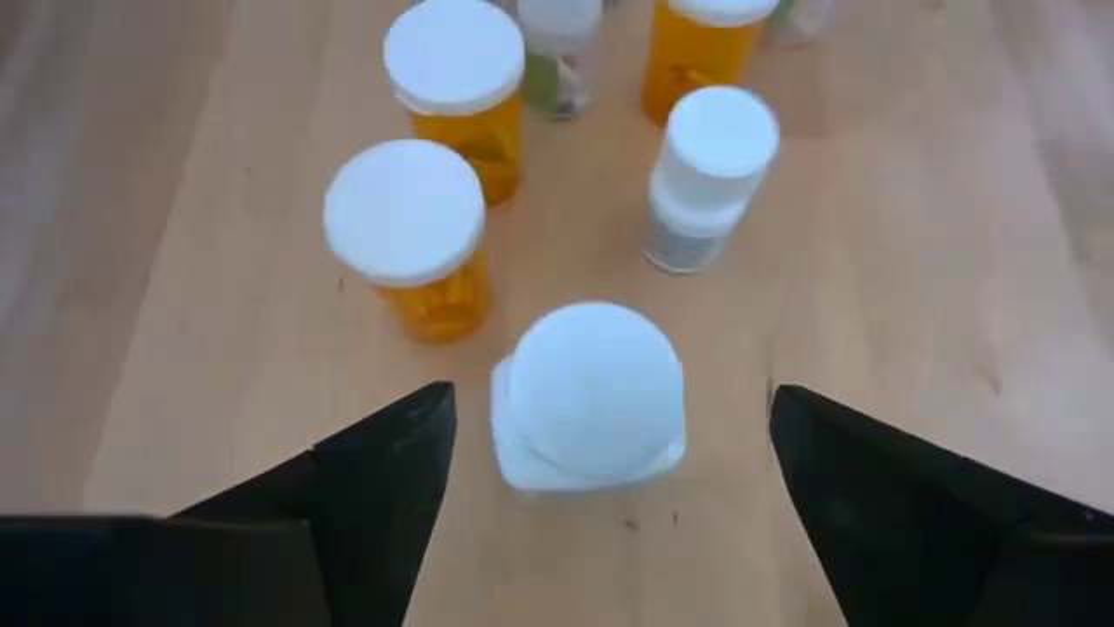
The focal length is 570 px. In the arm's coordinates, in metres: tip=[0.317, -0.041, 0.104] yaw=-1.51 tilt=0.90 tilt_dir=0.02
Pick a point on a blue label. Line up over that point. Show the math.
Blue label: pixel (589, 396)
Going straight down, the gripper lands at: (602, 455)
Offset right in the image: about -0.003 m
Offset up in the image: about 0.013 m
Image right, in the arm's axes = (cos(yaw), sin(yaw)) = (cos(-1.51), sin(-1.51)) = (0.061, -0.998)
Image up, in the arm's axes = (-sin(yaw), cos(yaw)) = (0.998, 0.061)
Move = offset right * image right + offset up * image up = -0.003 * (0.061, -0.998) + 0.013 * (0.998, 0.061) = (0.013, 0.004) m
Target = tip + move = (0.317, -0.041) + (0.013, 0.004) = (0.330, -0.037) m
Length of the move = sqrt(0.013^2 + 0.004^2) = 0.014 m
Lined up before moving (within 0.02 m)? 0.014 < 0.02, so yes
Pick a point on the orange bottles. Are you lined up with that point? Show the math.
Orange bottles: pixel (409, 235)
Going straight down, the gripper lands at: (602, 455)
Offset right in the image: about -0.054 m
Offset up in the image: about 0.067 m
Image right, in the arm's axes = (cos(yaw), sin(yaw)) = (cos(-1.51), sin(-1.51)) = (0.061, -0.998)
Image up, in the arm's axes = (-sin(yaw), cos(yaw)) = (0.998, 0.061)
Move = offset right * image right + offset up * image up = -0.054 * (0.061, -0.998) + 0.067 * (0.998, 0.061) = (0.064, 0.058) m
Target = tip + move = (0.317, -0.041) + (0.064, 0.058) = (0.381, 0.017) m
Length of the move = sqrt(0.064^2 + 0.058^2) = 0.086 m
Lined up (within 0.02 m)? 0.086 >= 0.02, so no
